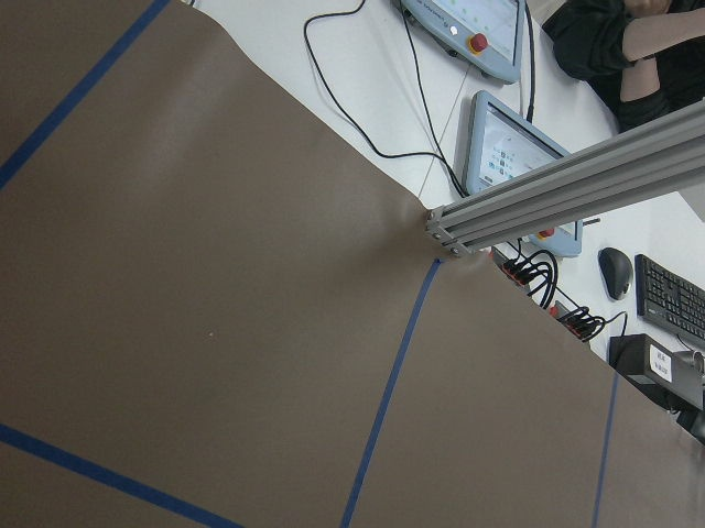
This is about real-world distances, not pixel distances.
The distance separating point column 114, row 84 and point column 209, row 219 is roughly 0.142 m.
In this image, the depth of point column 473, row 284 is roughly 0.653 m.
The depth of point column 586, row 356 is 0.762 m.
